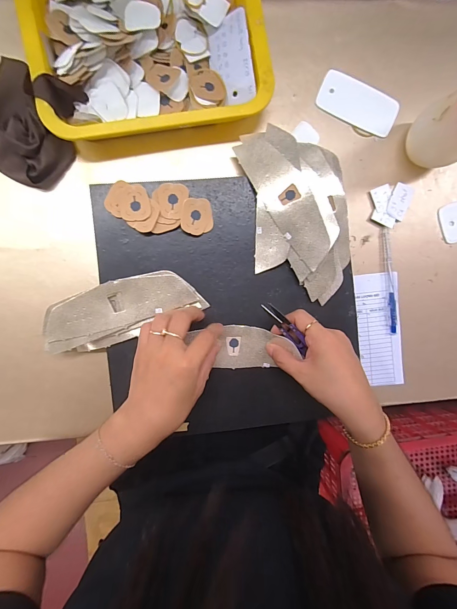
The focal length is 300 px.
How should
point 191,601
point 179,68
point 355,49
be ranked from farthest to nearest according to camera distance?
1. point 355,49
2. point 179,68
3. point 191,601

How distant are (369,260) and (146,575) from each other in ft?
1.286

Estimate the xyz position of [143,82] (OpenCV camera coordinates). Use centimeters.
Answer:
(-9.5, -24.8, 33.2)

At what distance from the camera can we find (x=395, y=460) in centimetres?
30.5

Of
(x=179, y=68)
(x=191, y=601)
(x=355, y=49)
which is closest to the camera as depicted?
(x=191, y=601)

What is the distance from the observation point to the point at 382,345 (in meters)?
0.397

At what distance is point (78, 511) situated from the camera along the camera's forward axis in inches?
11.31

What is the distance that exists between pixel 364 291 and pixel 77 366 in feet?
1.243

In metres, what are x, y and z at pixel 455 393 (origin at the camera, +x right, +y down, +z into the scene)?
(0.316, 0.124, 0.413)

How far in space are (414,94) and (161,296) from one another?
1.340 ft

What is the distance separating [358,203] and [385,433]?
27.7cm

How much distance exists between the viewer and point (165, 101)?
13.27 inches

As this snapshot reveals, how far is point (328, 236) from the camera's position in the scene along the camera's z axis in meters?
0.334

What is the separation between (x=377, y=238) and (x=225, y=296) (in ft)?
0.706

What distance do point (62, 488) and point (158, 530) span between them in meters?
0.115

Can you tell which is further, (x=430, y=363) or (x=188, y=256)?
(x=430, y=363)

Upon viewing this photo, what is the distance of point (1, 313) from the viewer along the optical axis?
35.5cm

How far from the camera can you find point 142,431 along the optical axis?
28.1 cm

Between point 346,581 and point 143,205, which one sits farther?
point 143,205

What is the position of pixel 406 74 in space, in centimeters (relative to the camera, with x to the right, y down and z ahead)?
(22.7, -29.3, 37.9)

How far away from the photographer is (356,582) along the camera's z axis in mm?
191

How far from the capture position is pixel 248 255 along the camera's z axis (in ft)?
1.168

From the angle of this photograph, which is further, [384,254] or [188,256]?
[384,254]
